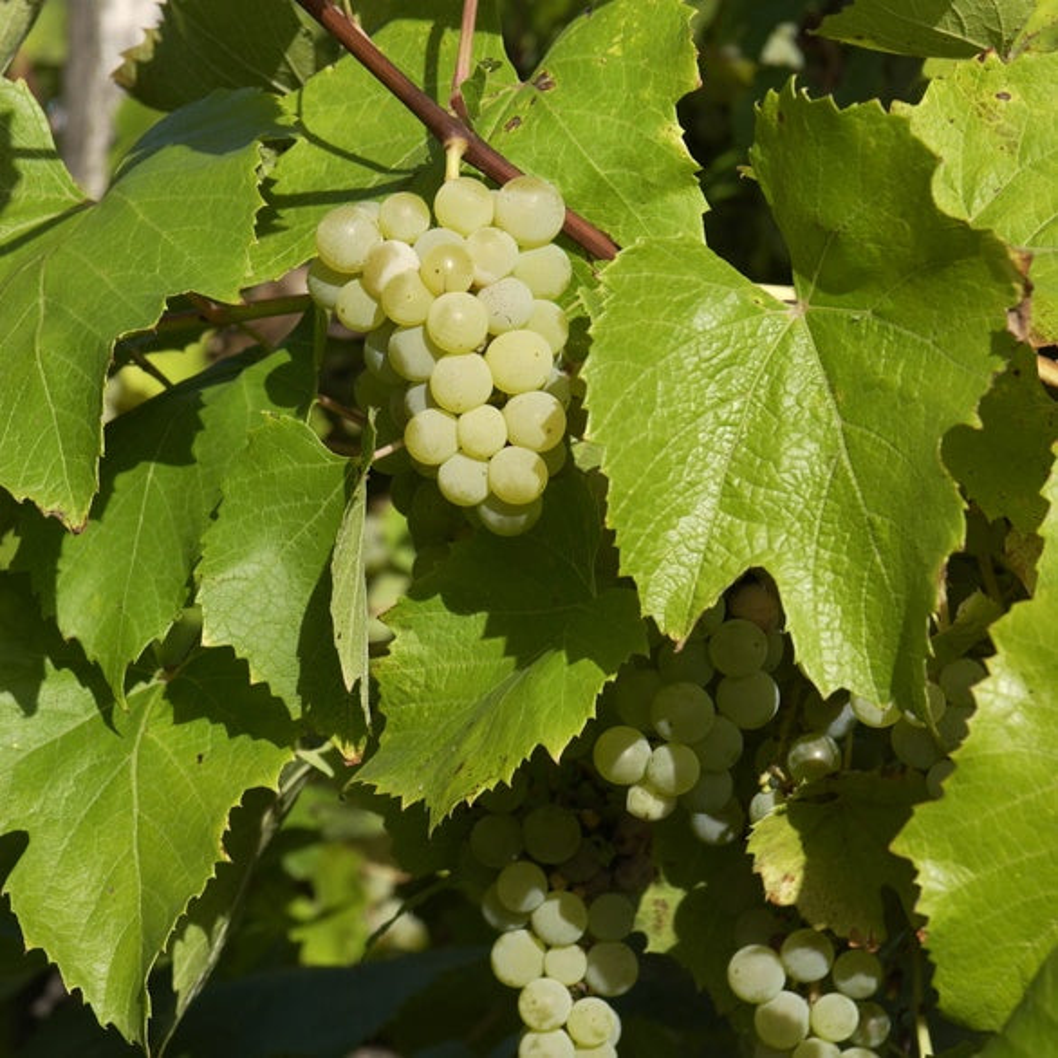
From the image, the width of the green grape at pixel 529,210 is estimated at 1.7 cm.
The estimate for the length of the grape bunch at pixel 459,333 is 9.1 cm.
